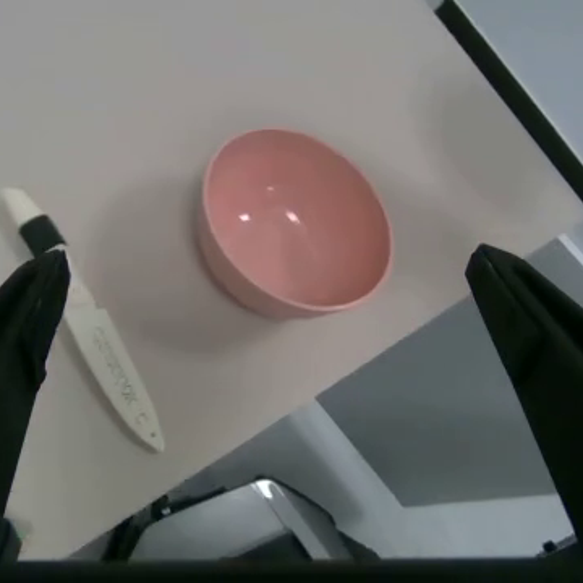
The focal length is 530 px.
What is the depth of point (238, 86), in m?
0.63
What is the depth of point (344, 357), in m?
0.45
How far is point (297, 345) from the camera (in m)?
0.45
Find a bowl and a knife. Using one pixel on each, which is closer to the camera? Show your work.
Bowl: at (292, 219), depth ~ 48.7 cm
Knife: at (86, 318), depth ~ 40.3 cm
Depths: 40.3 < 48.7
Closer to the camera: knife
